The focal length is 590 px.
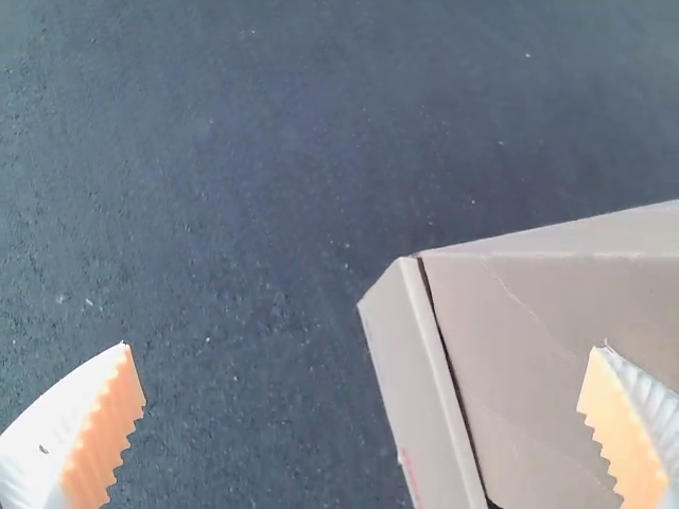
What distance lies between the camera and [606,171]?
1.077 ft

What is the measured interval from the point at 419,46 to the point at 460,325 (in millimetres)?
206

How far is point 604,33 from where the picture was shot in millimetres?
367

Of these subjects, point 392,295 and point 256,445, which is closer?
point 392,295

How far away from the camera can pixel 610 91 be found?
0.35 metres

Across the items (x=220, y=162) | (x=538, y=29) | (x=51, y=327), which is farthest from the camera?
(x=538, y=29)

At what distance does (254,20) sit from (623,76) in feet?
0.83

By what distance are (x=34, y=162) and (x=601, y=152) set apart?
0.33m

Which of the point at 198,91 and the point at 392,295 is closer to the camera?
the point at 392,295

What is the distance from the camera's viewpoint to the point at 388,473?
0.26m

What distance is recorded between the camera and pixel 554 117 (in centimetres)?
33.1

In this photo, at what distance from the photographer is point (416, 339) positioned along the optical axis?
0.677 ft

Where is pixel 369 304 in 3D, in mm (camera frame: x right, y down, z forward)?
(2, 17, 253)

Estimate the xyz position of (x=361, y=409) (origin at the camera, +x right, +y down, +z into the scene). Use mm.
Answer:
(-2, 67, 264)

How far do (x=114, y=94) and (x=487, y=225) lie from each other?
0.713ft

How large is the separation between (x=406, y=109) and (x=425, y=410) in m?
0.17

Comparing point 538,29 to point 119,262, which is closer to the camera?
point 119,262

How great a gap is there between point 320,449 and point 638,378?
0.18 metres

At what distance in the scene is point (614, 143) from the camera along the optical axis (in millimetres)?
336

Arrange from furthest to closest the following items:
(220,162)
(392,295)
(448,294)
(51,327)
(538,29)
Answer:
(538,29) → (220,162) → (51,327) → (392,295) → (448,294)

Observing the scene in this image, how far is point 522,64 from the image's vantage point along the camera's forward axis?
1.113 ft

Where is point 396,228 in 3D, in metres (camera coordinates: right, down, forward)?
(0.015, -0.018, 0.292)

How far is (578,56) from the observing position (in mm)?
353
